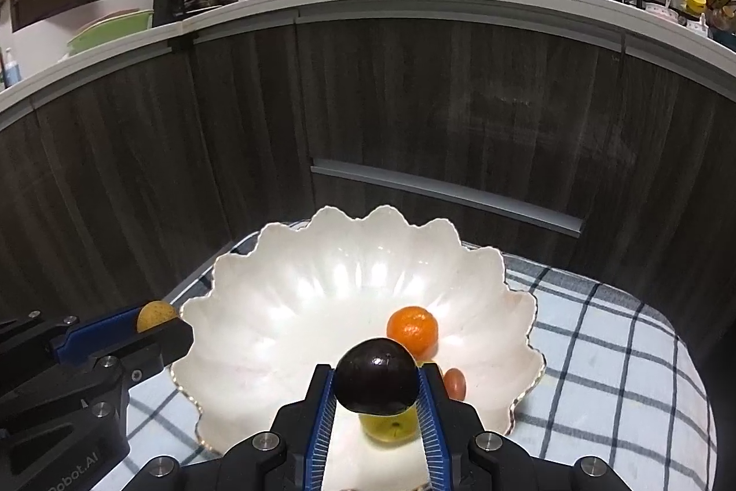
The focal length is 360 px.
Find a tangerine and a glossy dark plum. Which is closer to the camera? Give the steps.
Tangerine: pixel (414, 327), depth ≈ 28.4 cm
Glossy dark plum: pixel (375, 379), depth ≈ 10.6 cm
Depths: 10.6 < 28.4
Closer: glossy dark plum
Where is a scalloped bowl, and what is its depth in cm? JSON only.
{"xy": [320, 288], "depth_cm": 36.0}
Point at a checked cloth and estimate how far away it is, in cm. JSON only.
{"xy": [619, 392], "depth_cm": 25.9}
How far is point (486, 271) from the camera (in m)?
0.311
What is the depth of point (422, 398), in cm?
10.5
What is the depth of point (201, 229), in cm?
99.3
